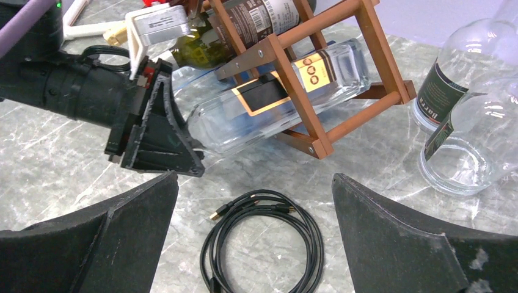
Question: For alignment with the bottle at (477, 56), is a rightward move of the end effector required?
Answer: Yep.

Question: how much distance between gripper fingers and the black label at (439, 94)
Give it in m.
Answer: 0.335 m.

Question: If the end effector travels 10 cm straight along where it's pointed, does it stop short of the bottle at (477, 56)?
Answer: Yep.

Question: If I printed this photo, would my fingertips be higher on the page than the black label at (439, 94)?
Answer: Nope.

